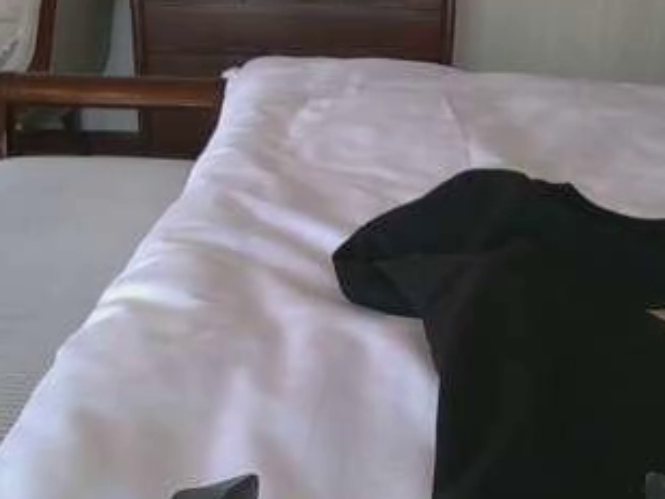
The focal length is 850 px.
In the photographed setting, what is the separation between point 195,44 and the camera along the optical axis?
3125 millimetres

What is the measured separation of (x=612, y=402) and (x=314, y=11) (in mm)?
2850

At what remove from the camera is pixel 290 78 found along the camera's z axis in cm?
146.1

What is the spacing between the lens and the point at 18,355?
861 mm

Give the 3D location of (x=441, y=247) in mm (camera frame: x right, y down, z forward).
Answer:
(76, -1, 581)

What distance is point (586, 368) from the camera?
41.3 centimetres

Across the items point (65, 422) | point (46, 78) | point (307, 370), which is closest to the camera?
point (65, 422)

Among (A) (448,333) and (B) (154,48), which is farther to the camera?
(B) (154,48)

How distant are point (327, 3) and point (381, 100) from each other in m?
1.970

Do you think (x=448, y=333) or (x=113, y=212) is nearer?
(x=448, y=333)

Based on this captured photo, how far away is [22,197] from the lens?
4.533ft

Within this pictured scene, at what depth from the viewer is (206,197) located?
2.508 ft

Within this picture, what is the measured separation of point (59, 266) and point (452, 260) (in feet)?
2.325

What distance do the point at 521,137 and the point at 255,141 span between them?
318 millimetres

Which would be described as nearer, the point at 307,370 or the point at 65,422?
the point at 65,422

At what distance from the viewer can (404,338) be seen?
482 mm

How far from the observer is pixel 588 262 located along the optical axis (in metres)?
0.550

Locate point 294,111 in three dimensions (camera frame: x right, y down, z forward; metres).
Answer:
(-0.050, -0.192, 1.210)

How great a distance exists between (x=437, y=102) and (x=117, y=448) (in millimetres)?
910

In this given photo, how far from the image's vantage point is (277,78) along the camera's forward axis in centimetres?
146.9

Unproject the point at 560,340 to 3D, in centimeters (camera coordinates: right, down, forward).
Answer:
(11.9, 4.7, 43.3)

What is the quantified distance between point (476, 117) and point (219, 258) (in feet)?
1.967

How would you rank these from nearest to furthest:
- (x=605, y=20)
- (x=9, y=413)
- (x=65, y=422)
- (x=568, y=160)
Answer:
(x=65, y=422), (x=9, y=413), (x=568, y=160), (x=605, y=20)
